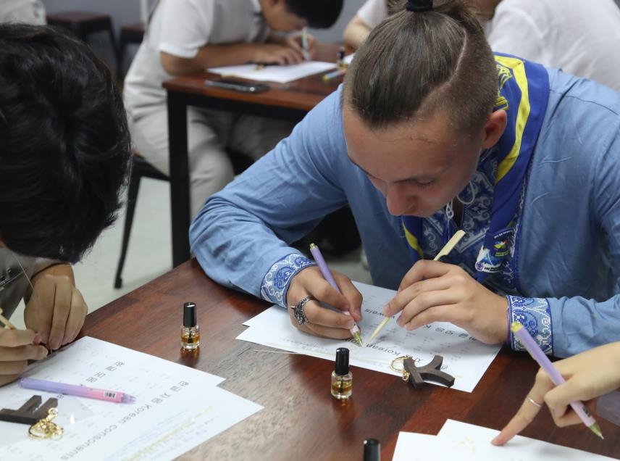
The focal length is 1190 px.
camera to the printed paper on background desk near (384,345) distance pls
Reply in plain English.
The camera sees the printed paper on background desk near (384,345) at a depth of 143cm.

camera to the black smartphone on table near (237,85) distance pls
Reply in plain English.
The camera sees the black smartphone on table near (237,85) at a depth of 252cm.

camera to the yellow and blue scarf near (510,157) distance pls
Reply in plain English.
The camera sees the yellow and blue scarf near (510,157) at a depth of 150cm.

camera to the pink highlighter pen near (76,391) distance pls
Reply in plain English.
The camera sees the pink highlighter pen near (76,391) at a depth of 131cm.

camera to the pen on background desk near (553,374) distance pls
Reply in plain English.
The camera sees the pen on background desk near (553,374) at a depth of 126cm.

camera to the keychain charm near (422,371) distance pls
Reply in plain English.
The camera sees the keychain charm near (422,371) at a depth of 135cm.

